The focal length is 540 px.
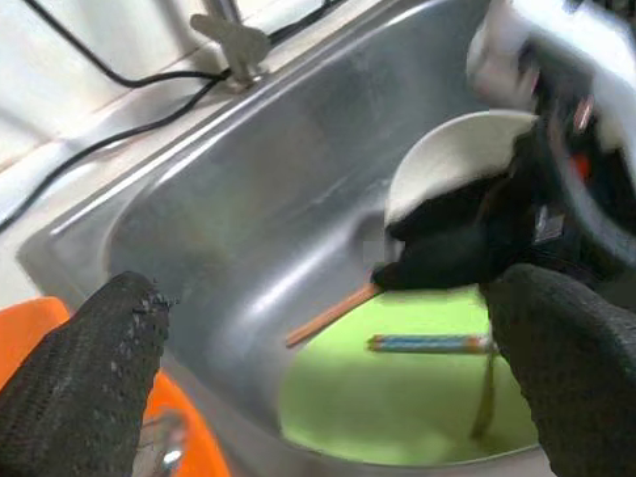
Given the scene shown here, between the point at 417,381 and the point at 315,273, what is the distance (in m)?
0.16

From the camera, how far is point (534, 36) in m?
0.15

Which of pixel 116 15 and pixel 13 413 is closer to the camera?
pixel 13 413

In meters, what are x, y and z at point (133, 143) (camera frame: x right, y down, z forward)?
(-0.169, -0.086, 0.481)

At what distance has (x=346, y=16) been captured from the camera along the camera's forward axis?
568 mm

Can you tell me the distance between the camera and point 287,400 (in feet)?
1.31

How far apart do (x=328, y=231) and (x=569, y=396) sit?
1.484 feet

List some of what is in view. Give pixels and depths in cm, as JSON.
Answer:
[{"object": "thin orange stick", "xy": [329, 315], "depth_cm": 45.8}]

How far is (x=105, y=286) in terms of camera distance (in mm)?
92

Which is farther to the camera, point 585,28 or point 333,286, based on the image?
point 333,286

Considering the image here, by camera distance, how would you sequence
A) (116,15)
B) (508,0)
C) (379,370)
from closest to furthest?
(508,0), (379,370), (116,15)

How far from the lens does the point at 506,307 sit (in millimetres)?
98

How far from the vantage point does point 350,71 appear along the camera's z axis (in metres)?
0.51

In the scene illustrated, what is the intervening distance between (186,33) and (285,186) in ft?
0.59

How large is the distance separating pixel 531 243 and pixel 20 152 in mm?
422

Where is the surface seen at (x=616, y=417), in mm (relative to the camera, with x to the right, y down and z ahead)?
(38, 23, 70)

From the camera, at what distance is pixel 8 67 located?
0.42 m

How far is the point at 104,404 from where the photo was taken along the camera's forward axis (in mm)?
69
